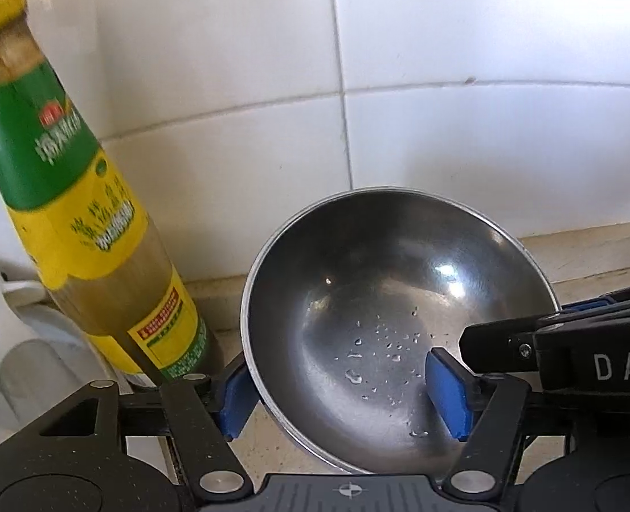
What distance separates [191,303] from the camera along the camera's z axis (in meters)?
0.252

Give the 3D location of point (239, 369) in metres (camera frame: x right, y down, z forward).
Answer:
(-0.021, 0.030, 0.111)

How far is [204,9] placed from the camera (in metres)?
0.173

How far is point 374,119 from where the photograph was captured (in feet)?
0.725

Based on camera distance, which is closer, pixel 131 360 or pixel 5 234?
pixel 131 360

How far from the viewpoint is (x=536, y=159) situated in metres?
0.240

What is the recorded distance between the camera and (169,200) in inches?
9.87

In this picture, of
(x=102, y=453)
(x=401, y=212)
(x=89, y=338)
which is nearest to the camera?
(x=102, y=453)

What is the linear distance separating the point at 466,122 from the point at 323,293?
0.457 feet

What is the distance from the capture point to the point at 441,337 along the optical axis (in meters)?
0.153

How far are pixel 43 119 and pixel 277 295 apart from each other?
0.385 ft

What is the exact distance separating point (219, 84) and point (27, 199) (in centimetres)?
10.9

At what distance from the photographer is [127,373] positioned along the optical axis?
0.773ft

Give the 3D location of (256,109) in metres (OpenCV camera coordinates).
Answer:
(-0.032, -0.076, 0.213)

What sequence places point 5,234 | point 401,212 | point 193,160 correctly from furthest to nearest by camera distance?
point 5,234 → point 193,160 → point 401,212

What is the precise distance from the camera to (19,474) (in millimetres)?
53

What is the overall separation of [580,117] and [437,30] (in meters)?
0.112

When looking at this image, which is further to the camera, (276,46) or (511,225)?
(511,225)

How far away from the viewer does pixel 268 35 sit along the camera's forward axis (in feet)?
0.606

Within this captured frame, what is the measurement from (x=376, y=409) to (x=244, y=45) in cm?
17.1

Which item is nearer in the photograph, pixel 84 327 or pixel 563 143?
pixel 84 327

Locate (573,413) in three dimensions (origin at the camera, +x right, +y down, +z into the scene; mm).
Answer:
(55, 34, 75)

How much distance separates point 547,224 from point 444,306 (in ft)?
0.584
